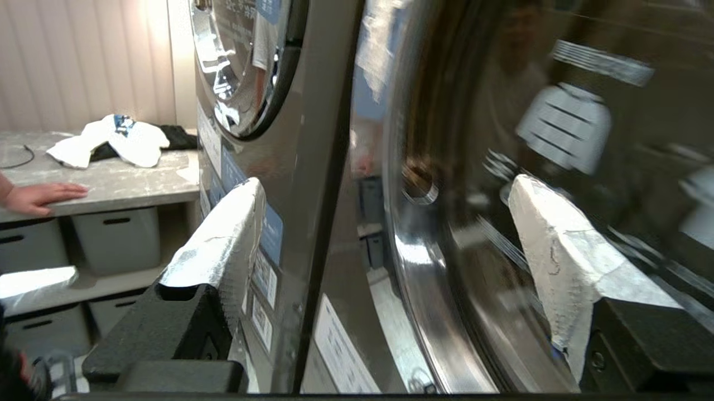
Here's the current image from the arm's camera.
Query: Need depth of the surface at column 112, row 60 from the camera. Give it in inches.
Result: ~54.4 inches.
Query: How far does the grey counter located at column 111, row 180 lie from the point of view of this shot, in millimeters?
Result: ~1211 millimeters.
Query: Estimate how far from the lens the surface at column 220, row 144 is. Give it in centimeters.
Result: ~72.4 centimeters.
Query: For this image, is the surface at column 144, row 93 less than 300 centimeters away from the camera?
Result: Yes.
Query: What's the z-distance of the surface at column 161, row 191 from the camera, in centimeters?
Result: ~121.2 centimeters.
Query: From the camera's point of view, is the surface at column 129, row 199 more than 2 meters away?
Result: No.
